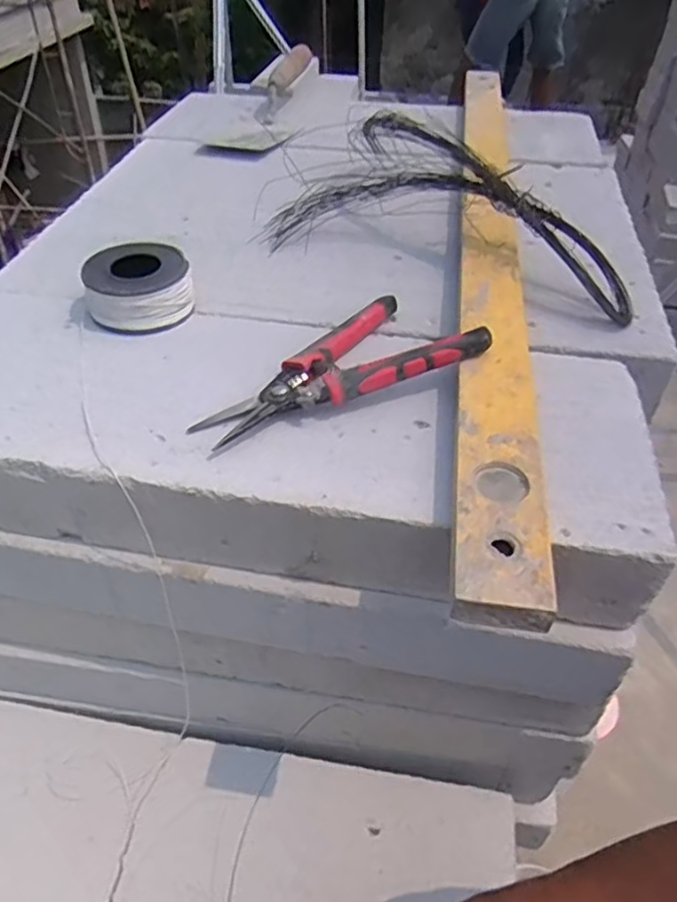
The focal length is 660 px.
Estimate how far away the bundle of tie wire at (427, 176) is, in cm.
60.7
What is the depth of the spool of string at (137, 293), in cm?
53.6
